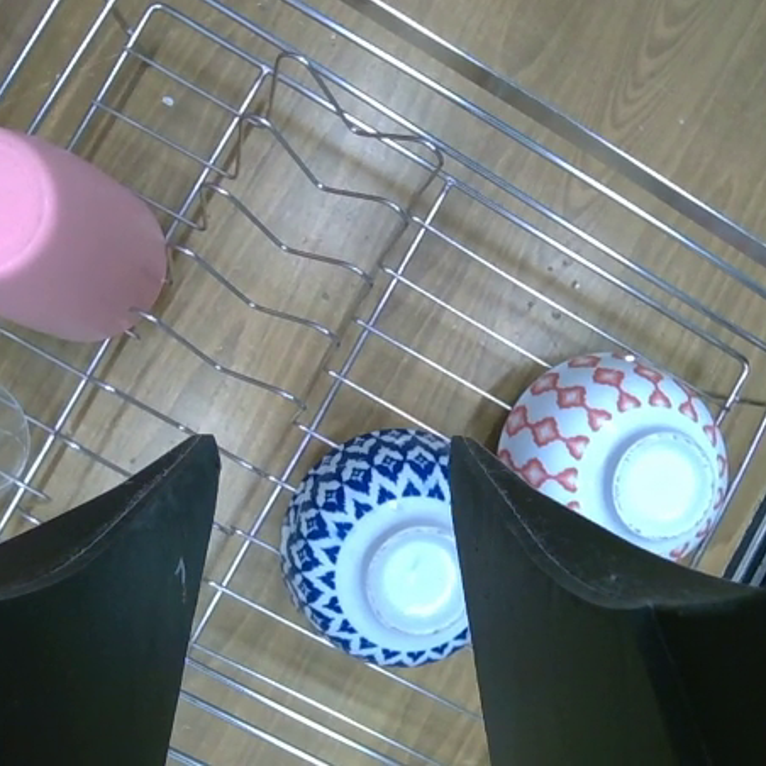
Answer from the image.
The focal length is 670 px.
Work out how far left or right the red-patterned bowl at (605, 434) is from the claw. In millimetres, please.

About 118 mm right, I think.

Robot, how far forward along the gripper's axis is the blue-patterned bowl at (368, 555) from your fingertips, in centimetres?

4.0 cm ahead.

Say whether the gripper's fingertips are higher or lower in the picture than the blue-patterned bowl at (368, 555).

The gripper's fingertips are higher in the picture.

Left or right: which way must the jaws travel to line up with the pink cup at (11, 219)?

My answer: left.

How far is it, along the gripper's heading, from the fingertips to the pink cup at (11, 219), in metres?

Roughly 0.094 m ahead of the tips.

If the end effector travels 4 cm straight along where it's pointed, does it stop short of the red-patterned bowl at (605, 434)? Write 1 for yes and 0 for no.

1

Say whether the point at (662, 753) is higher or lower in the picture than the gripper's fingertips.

The point at (662, 753) is lower in the picture.

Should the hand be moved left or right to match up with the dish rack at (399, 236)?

Right, as far as I can tell.

